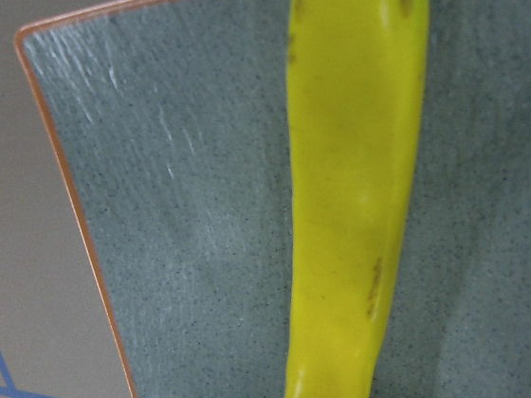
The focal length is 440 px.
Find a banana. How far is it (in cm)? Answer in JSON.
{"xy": [358, 11], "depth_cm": 10.5}
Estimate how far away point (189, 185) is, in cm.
16.4
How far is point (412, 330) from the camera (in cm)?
15.9
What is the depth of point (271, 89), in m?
0.14
